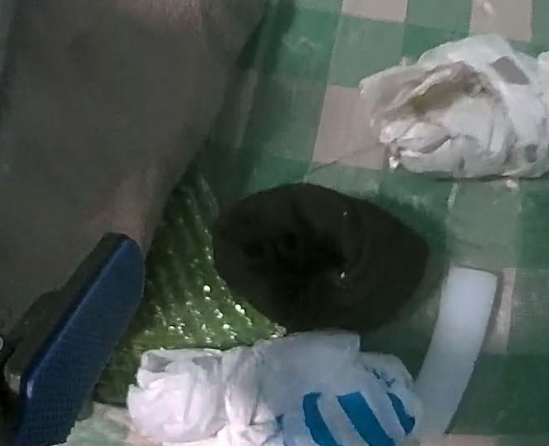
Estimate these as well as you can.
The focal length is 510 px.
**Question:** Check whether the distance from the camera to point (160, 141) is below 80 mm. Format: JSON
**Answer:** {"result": false}

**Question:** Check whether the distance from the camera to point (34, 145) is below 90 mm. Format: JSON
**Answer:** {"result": false}

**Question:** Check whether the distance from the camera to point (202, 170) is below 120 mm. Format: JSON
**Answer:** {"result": false}

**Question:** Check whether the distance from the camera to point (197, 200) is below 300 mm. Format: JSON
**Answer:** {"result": true}

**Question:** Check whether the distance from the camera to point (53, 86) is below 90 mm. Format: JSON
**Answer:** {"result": false}

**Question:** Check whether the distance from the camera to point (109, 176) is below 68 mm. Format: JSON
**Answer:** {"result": false}

